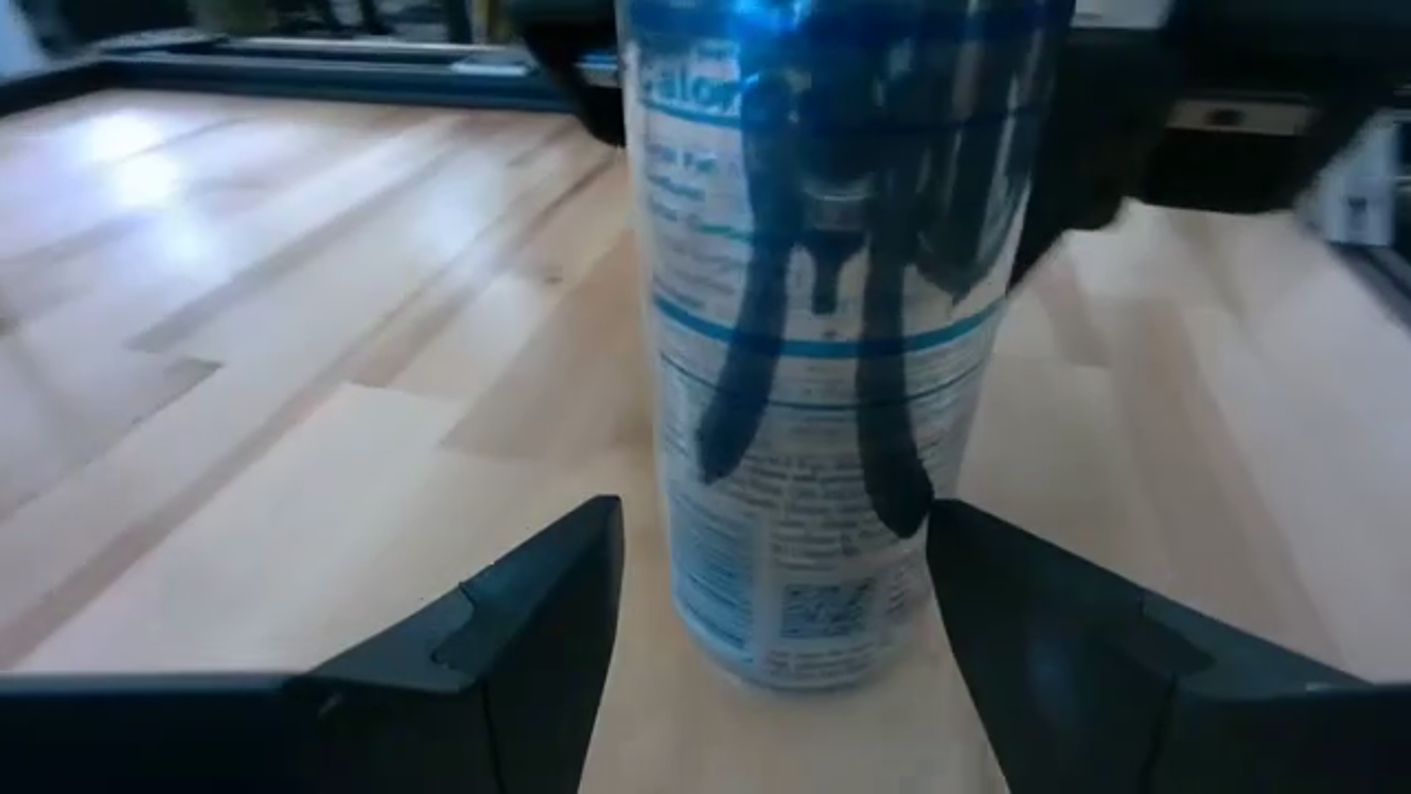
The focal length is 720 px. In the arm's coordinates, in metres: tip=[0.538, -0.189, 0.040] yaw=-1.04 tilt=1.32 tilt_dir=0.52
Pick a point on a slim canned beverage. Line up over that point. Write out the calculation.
Slim canned beverage: pixel (834, 117)
Where the gripper would land: (777, 528)
Gap right in the image: about 0.001 m
Gap up in the image: about -0.005 m (measured parallel to the ground, though from here the point appears above the landing spot)
Image right, in the arm's axes = (cos(yaw), sin(yaw)) = (cos(-1.04), sin(-1.04)) = (0.506, -0.862)
Image up, in the arm's axes = (-sin(yaw), cos(yaw)) = (0.862, 0.506)
Move = gap right * image right + gap up * image up = 0.001 * (0.506, -0.862) + (-0.005) * (0.862, 0.506) = (-0.004, -0.003) m
Goal = tip + move = (0.538, -0.189) + (-0.004, -0.003) = (0.534, -0.192) m
Distance to move = sqrt((-0.004)^2 + (-0.003)^2) = 0.005 m
Lined up to begin with (within 0.02 m)? 0.005 < 0.02, so yes
